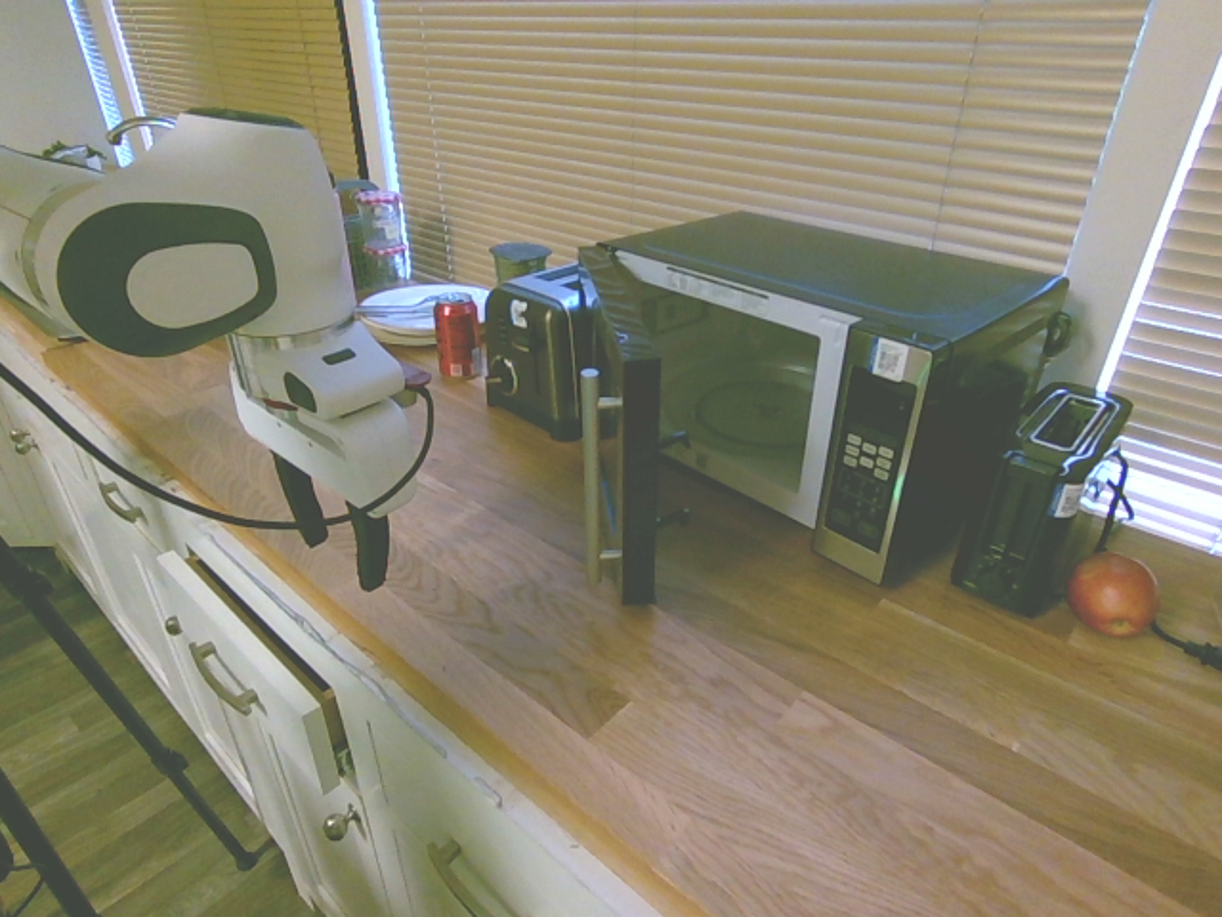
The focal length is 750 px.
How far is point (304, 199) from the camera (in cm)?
46.0
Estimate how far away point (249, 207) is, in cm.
43.8
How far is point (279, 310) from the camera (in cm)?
47.8
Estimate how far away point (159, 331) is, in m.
0.409
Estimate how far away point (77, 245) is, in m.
0.382
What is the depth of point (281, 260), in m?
0.463
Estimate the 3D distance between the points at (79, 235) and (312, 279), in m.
0.128
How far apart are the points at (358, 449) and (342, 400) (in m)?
0.034
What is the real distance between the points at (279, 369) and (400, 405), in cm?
7.9
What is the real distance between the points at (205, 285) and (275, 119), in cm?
11.0
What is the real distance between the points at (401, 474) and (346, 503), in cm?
7.0
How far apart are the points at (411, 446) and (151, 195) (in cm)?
20.7
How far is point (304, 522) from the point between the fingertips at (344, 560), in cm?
4.8
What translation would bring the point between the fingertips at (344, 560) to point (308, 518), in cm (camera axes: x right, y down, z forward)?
-3.3, -3.5, 0.6
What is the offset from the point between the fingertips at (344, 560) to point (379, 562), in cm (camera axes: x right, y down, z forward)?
4.1, -0.4, -3.9
